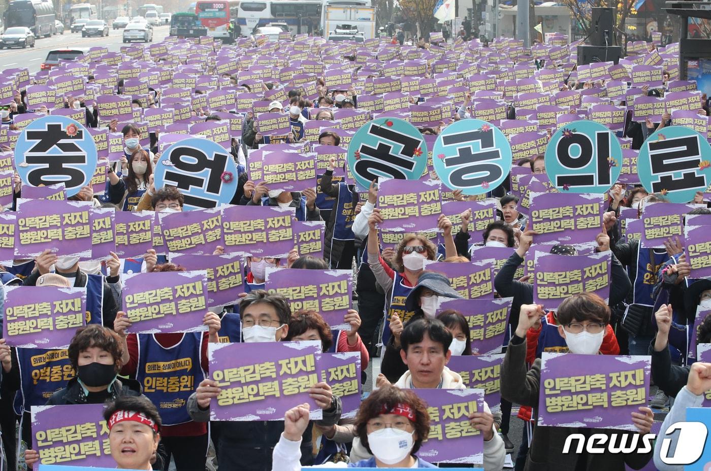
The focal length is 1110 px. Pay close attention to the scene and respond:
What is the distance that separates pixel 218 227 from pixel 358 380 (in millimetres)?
2878

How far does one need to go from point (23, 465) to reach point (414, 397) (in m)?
3.68

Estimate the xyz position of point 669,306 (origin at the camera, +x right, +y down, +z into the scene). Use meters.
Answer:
(1.61, 0.36, 5.68)

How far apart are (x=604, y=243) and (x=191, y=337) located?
10.4 ft

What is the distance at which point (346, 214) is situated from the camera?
34.8 ft

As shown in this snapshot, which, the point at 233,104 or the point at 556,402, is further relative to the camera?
the point at 233,104

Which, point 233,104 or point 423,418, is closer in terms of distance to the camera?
point 423,418

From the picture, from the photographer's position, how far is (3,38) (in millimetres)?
66000

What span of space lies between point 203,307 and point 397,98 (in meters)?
11.2

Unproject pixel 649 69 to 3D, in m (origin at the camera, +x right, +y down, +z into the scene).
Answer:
(5.22, -2.95, 19.72)

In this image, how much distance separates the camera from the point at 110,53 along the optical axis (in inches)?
1160

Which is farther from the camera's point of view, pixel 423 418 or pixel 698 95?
pixel 698 95

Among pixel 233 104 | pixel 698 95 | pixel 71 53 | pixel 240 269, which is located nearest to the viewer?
pixel 240 269

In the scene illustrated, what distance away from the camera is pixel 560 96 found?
17.3 m

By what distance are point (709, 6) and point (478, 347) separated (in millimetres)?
14376

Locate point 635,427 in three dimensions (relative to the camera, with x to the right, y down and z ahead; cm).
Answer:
(132, 90, 522)

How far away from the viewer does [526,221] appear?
9727mm

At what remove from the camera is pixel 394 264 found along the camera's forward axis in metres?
7.51

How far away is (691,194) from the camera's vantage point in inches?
374

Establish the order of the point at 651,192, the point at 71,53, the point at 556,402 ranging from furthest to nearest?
the point at 71,53 > the point at 651,192 > the point at 556,402

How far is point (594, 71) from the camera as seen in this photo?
21.0 meters

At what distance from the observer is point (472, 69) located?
2545 centimetres

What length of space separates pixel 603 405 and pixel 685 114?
9.42 metres
